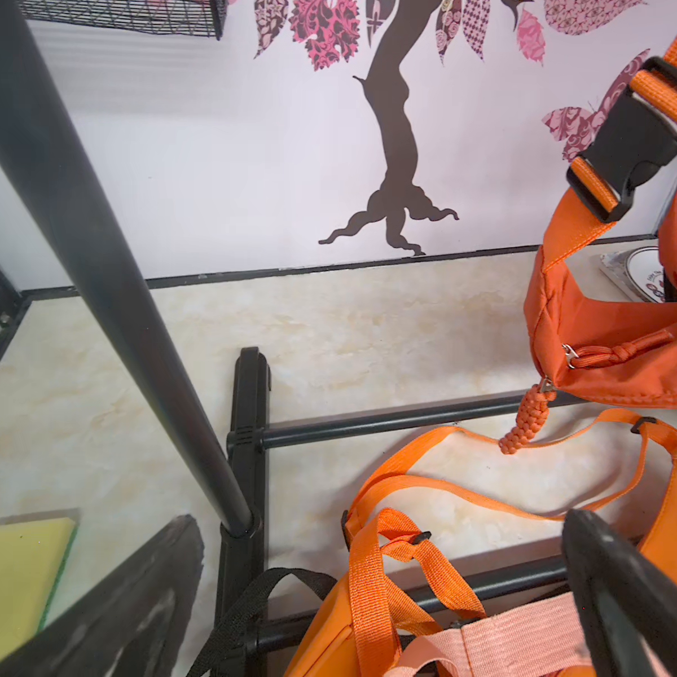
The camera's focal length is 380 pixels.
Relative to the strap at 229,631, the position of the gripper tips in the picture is higher.
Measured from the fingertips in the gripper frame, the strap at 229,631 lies 11.0 cm to the left, 22.7 cm down and 9.2 cm forward.
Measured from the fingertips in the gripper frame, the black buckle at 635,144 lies 12.7 cm to the right, 7.8 cm up and 14.2 cm forward.
